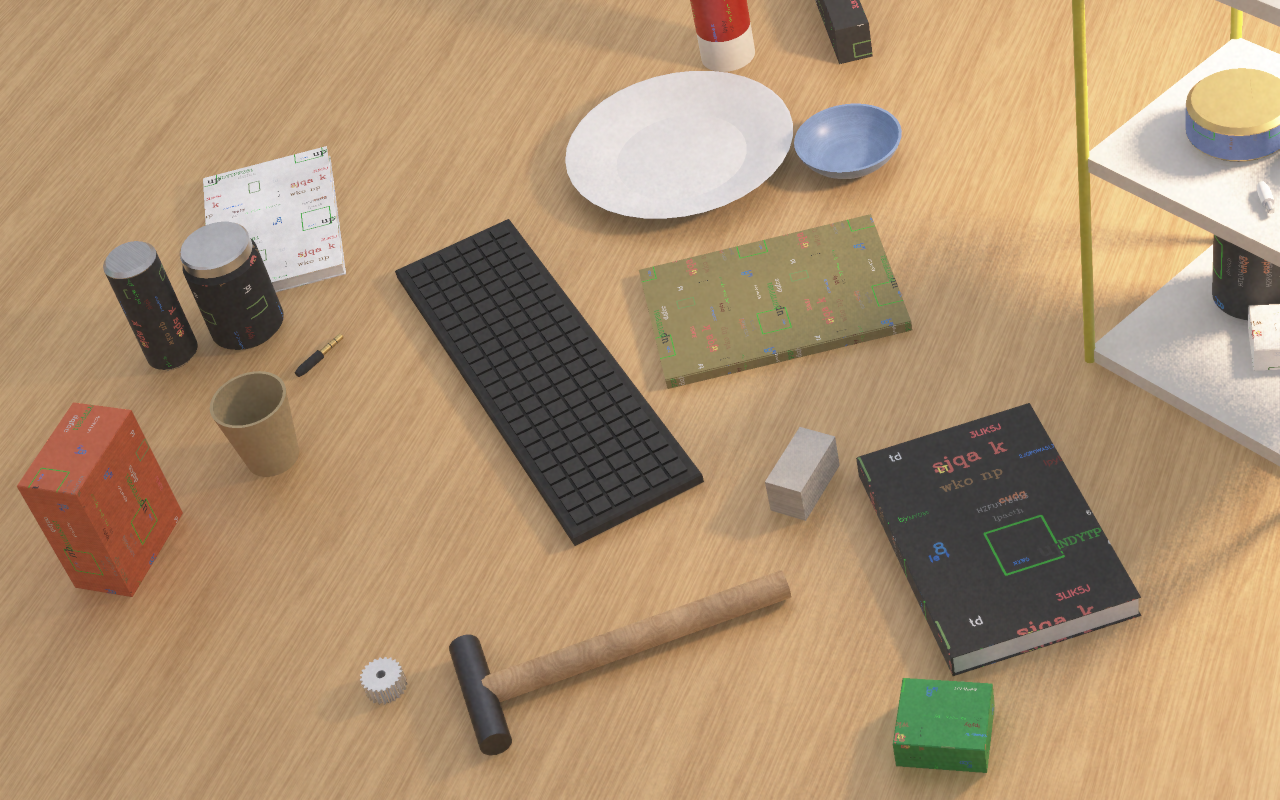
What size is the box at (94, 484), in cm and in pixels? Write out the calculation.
Actual span ≈ 16.0 cm
Edges: (59, 423), (146, 573)
Span in pixels = √((146 - 59)² + (573 - 423)²) = 173 px
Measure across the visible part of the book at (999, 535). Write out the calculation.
Actual span ≈ 16.6 cm
Edges: (907, 579), (1083, 497)
Span in pixels = √((1083 - 907)² + (579 - 497)²) = 194 px
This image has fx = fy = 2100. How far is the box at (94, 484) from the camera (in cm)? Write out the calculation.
Depth = focal length × actual span / span in pixels = 2100 × 16.0 / 173 = 194.2 cm
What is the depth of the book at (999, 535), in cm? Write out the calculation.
Depth = focal length × actual span / span in pixels = 2100 × 16.6 / 194 = 179.7 cm
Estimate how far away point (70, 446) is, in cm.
184.1
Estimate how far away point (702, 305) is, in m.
2.02
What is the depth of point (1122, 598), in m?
1.67
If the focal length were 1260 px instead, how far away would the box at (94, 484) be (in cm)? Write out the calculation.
Depth = focal length × actual span / span in pixels = 1260 × 16.0 / 173 = 116.5 cm
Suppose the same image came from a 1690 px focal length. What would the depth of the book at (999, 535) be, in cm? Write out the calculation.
Depth = focal length × actual span / span in pixels = 1690 × 16.6 / 194 = 144.6 cm
